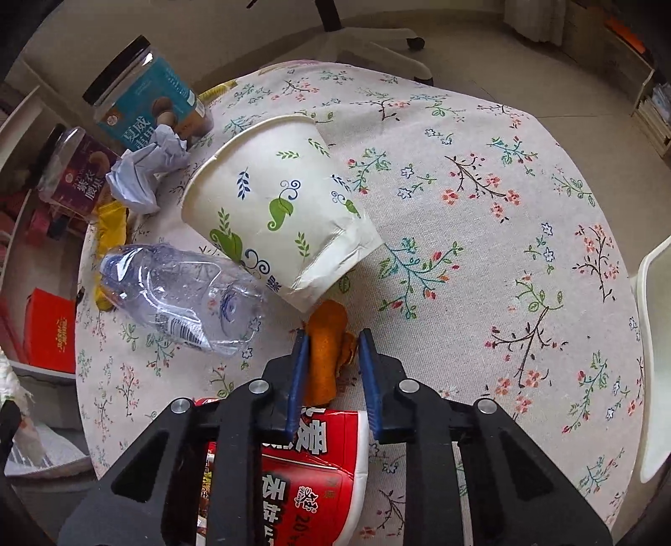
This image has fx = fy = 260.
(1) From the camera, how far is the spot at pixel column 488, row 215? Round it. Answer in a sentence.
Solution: It's roughly 14 cm from the lens.
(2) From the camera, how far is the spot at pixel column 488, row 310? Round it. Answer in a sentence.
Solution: It's roughly 12 cm from the lens.
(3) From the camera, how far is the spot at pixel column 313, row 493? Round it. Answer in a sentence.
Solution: It's roughly 8 cm from the lens.
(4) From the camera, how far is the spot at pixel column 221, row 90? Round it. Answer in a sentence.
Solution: It's roughly 26 cm from the lens.
